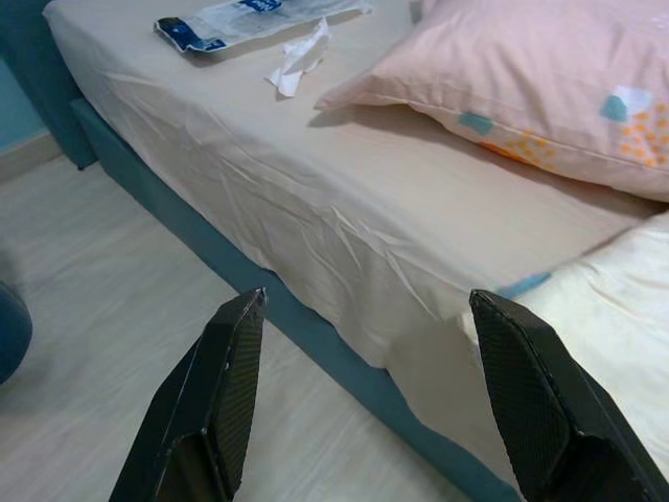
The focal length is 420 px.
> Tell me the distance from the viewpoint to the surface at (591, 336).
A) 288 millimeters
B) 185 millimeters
A) 288 millimeters
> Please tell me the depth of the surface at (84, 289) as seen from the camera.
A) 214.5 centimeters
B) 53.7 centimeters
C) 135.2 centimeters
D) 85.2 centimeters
D) 85.2 centimeters
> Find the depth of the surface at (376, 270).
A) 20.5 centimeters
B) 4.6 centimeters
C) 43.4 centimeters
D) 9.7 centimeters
C) 43.4 centimeters
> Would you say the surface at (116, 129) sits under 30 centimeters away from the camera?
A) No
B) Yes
A) No
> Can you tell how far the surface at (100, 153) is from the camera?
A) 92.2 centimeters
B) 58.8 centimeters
A) 92.2 centimeters
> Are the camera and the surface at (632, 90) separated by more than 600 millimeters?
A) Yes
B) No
B) No
